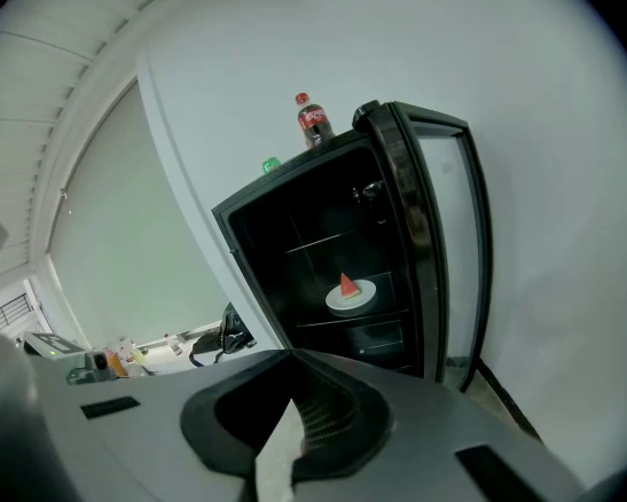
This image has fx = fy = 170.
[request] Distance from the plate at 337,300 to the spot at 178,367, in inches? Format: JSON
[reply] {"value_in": 57.8}
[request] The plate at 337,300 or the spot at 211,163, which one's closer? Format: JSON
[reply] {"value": "plate at 337,300"}
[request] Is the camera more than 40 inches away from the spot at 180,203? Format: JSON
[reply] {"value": false}
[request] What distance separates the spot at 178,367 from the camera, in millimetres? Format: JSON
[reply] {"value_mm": 975}
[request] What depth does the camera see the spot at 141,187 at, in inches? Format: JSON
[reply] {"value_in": 28.5}
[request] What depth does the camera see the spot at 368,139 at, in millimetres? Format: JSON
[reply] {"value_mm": 261}
